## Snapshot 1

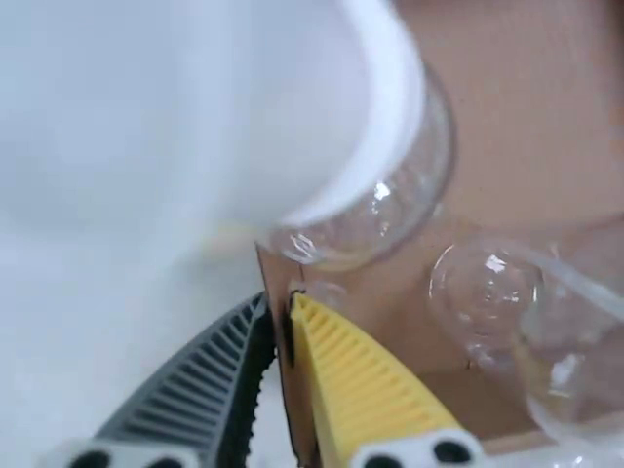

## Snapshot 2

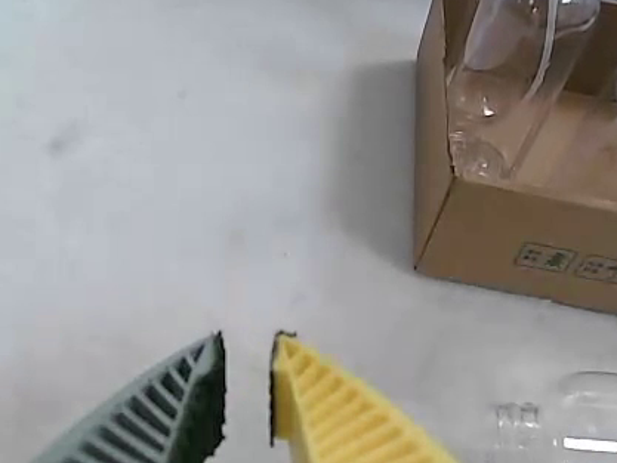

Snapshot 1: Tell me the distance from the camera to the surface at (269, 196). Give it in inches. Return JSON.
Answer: {"value_in": 6.3}
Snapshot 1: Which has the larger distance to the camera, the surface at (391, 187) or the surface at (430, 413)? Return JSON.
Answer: {"value": "surface at (391, 187)"}
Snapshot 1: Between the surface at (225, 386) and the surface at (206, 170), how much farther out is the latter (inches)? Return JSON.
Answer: {"value_in": 2.9}
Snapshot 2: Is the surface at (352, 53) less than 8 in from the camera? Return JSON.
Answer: {"value": false}
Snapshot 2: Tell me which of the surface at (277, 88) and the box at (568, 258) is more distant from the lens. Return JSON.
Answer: {"value": "surface at (277, 88)"}
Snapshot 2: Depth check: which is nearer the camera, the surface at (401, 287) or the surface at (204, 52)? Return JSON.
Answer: {"value": "surface at (401, 287)"}
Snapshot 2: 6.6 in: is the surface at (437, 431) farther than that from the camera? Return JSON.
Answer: {"value": true}
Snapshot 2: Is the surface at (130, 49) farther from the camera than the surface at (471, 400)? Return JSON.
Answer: {"value": true}
